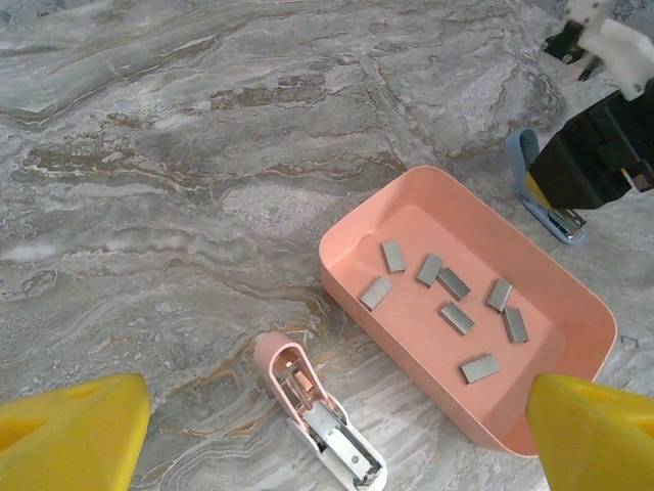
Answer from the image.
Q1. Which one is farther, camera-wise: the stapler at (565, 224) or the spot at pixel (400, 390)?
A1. Farther: the stapler at (565, 224)

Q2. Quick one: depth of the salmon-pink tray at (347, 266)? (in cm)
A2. 30.5 centimetres or so.

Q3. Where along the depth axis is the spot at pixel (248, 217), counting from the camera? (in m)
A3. Around 0.317 metres.

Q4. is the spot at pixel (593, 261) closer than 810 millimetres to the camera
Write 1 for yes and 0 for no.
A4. 1

